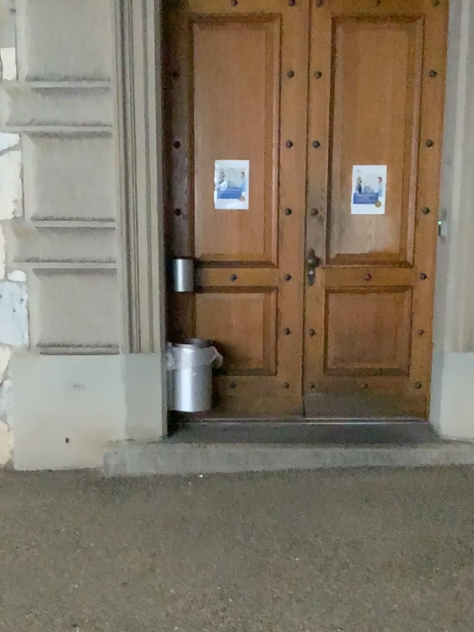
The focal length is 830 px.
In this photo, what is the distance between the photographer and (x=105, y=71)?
16.1 ft

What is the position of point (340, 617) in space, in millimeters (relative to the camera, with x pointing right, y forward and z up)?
(403, 3168, -1164)

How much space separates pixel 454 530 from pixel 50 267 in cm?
274

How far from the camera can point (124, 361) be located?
195 inches

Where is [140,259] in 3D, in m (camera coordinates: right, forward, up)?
(-0.57, 4.91, 0.33)

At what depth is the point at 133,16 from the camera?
15.5 feet

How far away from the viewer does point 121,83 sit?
479 cm

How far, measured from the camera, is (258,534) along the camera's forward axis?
4.00m

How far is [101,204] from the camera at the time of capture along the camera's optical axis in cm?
488

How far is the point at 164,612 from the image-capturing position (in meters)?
3.23

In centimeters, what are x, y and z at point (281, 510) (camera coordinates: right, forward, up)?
(23, 428, -101)

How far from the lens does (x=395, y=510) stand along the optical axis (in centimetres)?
424

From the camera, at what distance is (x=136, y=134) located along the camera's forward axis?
189 inches
